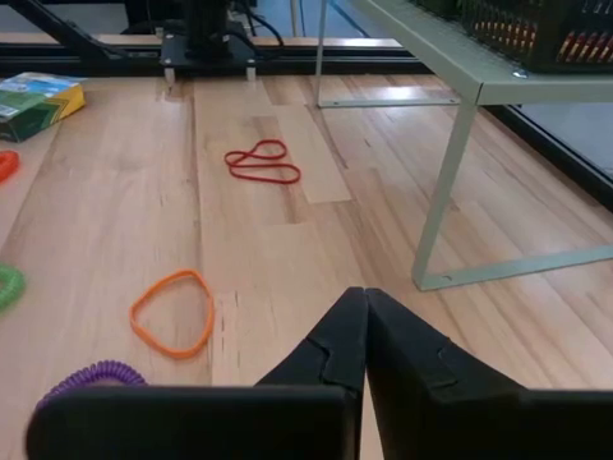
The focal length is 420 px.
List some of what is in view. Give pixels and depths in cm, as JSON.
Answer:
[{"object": "pale-green shelf", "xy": [475, 95], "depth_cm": 20.8}]

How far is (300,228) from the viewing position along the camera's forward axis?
0.345 meters

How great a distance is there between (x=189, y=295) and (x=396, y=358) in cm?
23.5

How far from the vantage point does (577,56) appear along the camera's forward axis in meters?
0.209

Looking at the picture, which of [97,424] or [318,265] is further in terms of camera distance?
[318,265]

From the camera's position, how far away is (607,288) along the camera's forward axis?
30.8cm

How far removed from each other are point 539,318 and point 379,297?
0.241 metres

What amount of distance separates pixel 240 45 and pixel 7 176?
351mm

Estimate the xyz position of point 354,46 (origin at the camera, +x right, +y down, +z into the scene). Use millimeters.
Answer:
(79, -300, 674)

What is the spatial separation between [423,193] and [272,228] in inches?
6.02

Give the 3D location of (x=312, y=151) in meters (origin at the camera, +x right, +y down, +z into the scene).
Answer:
(0.007, -0.084, 0.443)

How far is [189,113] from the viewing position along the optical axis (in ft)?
1.614

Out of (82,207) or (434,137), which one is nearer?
(82,207)

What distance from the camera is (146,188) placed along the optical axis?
14.76 inches

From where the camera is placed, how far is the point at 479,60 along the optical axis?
229 millimetres

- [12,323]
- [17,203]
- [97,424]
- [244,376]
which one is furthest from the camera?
[17,203]

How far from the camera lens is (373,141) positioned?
469 mm

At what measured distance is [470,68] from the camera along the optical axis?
21.9 cm
